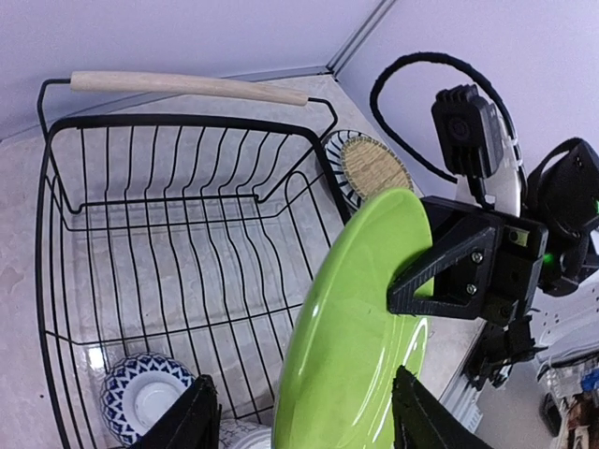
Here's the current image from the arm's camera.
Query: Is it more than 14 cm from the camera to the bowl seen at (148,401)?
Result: Yes.
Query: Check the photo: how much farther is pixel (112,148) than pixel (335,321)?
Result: 30 cm.
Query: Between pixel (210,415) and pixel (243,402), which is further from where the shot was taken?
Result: Pixel (243,402).
